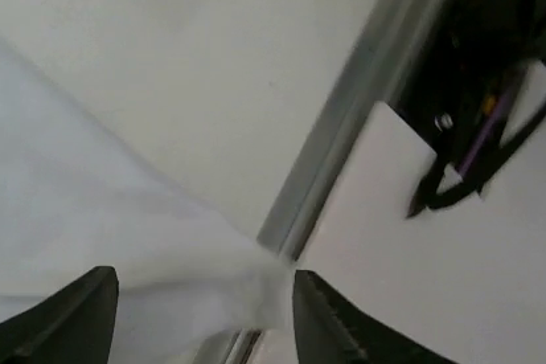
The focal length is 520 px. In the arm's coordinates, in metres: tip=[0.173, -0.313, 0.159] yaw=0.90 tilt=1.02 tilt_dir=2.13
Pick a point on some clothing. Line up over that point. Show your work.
Clothing: at (8, 192)
Where the gripper would land: (84, 264)
Offset right in the picture ≈ -0.039 m
Offset up in the picture ≈ 0.036 m
Picture right, in the arm's axes = (cos(yaw), sin(yaw)) = (cos(0.90), sin(0.90)) = (0.622, 0.783)
Picture up, in the arm's axes = (-sin(yaw), cos(yaw)) = (-0.783, 0.622)
Move = offset right × picture right + offset up × picture up = -0.039 × (0.622, 0.783) + 0.036 × (-0.783, 0.622) = (-0.052, -0.008) m
Goal = tip + move = (0.173, -0.313) + (-0.052, -0.008) = (0.121, -0.321) m
Distance to move = √((-0.052)² + (-0.008)²) = 0.053 m
Already lined up (within 0.02 m)? 0.053 ≥ 0.02, so no
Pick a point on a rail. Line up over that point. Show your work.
Rail: at (337, 152)
Where the gripper would land: (84, 264)
Offset right in the picture ≈ 0.170 m
Offset up in the picture ≈ 0.074 m
Picture right, in the arm's axes = (cos(yaw), sin(yaw)) = (cos(0.90), sin(0.90)) = (0.622, 0.783)
Picture up, in the arm's axes = (-sin(yaw), cos(yaw)) = (-0.783, 0.622)
Move = offset right × picture right + offset up × picture up = 0.170 × (0.622, 0.783) + 0.074 × (-0.783, 0.622) = (0.048, 0.179) m
Goal = tip + move = (0.173, -0.313) + (0.048, 0.179) = (0.221, -0.134) m
Distance to move = √(0.048² + 0.179²) = 0.185 m
Already lined up (within 0.02 m)? 0.185 ≥ 0.02, so no
